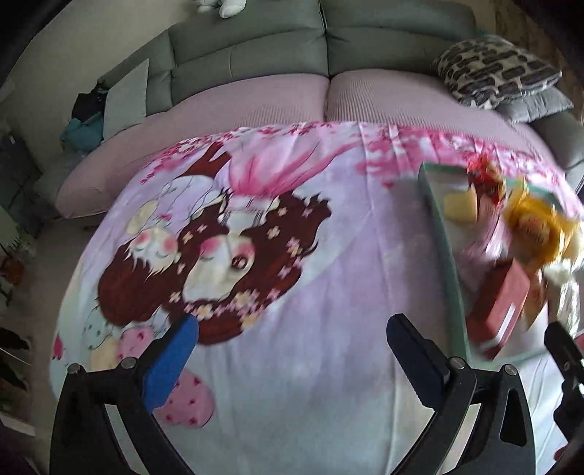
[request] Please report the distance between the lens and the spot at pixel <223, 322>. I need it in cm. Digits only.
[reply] 19.1
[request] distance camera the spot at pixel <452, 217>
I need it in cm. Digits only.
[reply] 19.7
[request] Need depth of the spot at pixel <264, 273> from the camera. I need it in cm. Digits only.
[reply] 21.3
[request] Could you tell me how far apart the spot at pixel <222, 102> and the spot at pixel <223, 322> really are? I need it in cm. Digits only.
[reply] 67.9
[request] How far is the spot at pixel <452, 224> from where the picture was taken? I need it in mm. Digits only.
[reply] 200
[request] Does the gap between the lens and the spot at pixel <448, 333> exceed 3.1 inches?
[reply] Yes
